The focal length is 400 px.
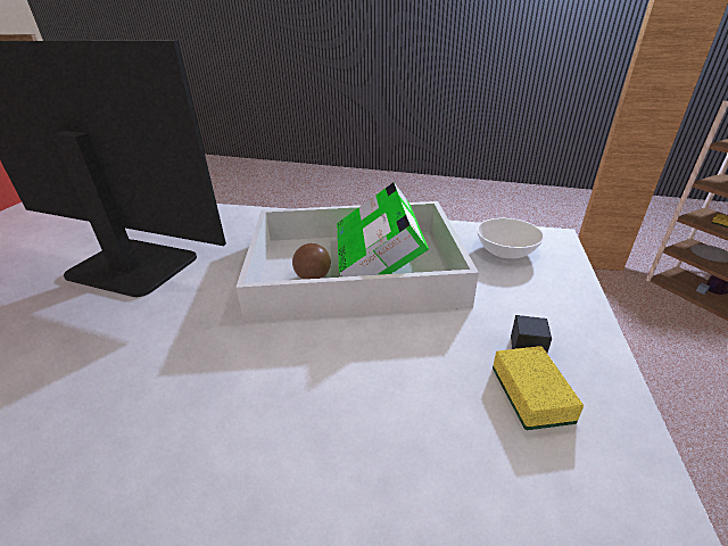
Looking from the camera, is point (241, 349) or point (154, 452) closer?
point (154, 452)

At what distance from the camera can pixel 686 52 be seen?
1.64 metres

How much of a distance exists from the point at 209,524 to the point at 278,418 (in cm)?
14.0

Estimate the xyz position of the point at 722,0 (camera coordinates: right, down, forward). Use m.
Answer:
(1.355, -1.029, 1.529)

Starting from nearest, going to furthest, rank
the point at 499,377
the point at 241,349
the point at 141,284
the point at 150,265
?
the point at 499,377
the point at 241,349
the point at 141,284
the point at 150,265

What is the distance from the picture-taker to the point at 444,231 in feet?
2.76

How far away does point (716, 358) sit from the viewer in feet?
5.39

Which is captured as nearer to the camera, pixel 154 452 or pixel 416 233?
pixel 154 452

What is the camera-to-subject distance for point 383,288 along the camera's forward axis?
2.225 feet

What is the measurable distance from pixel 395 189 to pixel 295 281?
0.30 meters

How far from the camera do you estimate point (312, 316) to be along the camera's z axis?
0.70m

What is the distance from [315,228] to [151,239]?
39.5cm

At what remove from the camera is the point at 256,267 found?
2.517 feet

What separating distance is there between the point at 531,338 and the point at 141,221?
0.71 metres

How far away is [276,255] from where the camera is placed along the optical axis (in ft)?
2.89

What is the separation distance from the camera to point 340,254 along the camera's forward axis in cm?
77.1

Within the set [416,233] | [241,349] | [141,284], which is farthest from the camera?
[141,284]

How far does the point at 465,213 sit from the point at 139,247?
7.614ft

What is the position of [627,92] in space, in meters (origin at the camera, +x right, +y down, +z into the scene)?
(1.138, -0.779, 1.751)

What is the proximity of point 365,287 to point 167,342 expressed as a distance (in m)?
0.34

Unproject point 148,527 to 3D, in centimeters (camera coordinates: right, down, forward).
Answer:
(-22.5, 26.5, 42.3)

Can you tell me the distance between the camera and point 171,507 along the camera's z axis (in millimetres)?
439

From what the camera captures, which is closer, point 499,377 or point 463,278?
point 499,377
